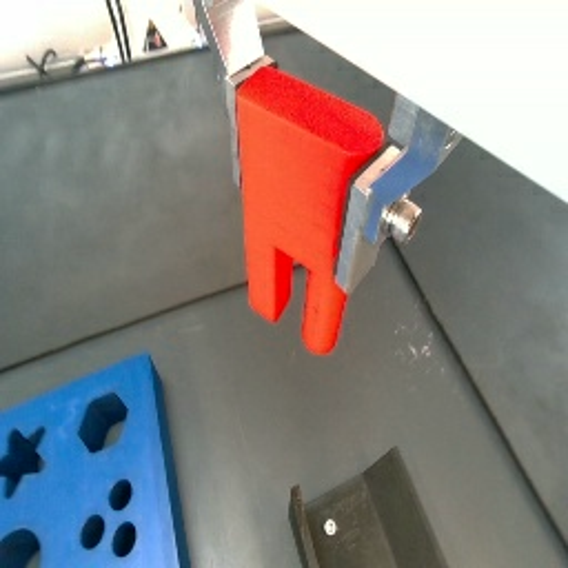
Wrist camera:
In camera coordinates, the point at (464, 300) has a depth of 39.4 cm.
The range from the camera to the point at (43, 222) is 37.4 cm.
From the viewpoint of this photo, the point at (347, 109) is 12.1 cm away.
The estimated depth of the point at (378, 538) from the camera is 30.7 cm.
